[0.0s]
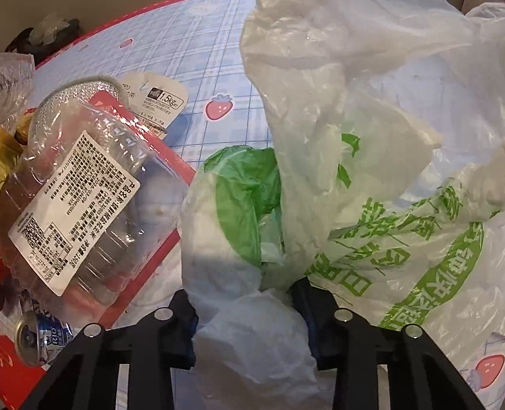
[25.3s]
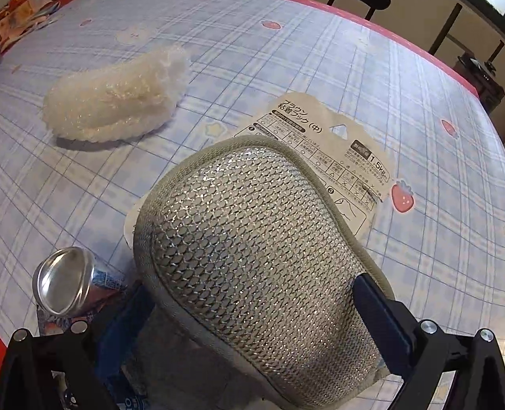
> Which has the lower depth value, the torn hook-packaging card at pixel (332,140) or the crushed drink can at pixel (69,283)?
the crushed drink can
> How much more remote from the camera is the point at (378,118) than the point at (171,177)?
approx. 12.1cm
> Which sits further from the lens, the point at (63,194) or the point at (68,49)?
the point at (68,49)
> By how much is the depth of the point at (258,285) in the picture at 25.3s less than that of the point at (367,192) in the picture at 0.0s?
2.7cm
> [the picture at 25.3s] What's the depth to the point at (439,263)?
approx. 15.2cm
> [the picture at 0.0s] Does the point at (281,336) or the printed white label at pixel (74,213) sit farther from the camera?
the printed white label at pixel (74,213)
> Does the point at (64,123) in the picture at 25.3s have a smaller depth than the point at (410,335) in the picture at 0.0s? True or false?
false
